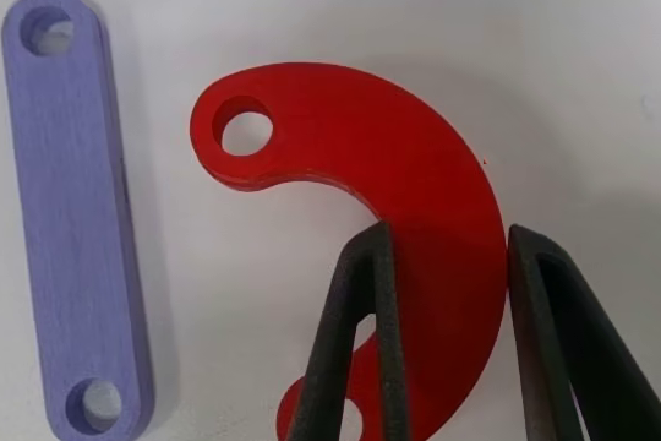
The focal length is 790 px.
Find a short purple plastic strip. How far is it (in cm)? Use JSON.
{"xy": [76, 219], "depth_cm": 14.4}
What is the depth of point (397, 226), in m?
0.130
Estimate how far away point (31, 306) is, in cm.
15.3
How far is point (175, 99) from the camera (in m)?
0.156
